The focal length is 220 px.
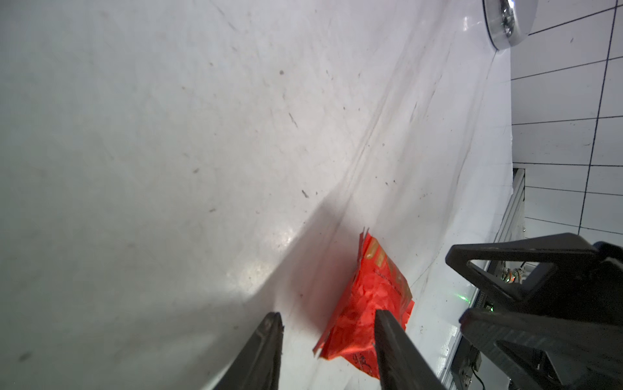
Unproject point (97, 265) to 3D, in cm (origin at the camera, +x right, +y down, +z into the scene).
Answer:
(-6.0, 1.7, 5.8)

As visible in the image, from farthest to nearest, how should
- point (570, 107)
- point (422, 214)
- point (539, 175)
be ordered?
point (539, 175) > point (570, 107) > point (422, 214)

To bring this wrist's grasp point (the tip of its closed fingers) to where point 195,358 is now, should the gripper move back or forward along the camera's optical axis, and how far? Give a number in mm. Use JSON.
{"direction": "back", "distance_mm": 18}

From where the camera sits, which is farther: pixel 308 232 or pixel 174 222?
pixel 308 232

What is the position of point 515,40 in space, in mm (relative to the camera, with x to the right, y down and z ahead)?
(222, -167, 250)

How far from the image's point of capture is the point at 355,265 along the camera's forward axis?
5.12 inches

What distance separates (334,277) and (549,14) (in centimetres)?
48.4

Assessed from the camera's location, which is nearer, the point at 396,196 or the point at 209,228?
the point at 209,228

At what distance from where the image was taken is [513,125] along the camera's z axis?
426 mm

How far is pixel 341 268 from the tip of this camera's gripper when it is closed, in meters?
0.03

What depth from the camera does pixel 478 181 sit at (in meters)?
0.27

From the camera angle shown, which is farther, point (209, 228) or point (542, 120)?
point (542, 120)

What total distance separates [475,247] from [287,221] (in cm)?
13.1

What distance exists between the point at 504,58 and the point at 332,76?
1.035ft

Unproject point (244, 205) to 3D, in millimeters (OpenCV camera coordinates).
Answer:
(-29, 3, 82)

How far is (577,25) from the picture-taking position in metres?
0.31

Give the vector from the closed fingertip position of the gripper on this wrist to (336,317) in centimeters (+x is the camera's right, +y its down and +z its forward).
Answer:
(0.7, 0.4, 1.0)

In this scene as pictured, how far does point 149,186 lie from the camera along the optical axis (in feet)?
0.21

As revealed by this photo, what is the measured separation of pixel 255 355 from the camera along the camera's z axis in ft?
0.22

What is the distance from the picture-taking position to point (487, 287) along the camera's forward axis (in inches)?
5.94

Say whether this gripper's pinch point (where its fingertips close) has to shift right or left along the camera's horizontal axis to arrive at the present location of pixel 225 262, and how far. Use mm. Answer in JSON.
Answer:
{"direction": "left", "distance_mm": 35}

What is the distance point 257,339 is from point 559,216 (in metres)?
0.66

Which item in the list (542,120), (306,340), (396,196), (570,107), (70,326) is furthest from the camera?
(542,120)

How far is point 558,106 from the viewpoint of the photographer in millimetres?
371

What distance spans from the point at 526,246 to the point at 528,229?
53.9cm

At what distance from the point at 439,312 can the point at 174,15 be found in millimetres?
293

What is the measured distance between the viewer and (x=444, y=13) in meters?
0.17
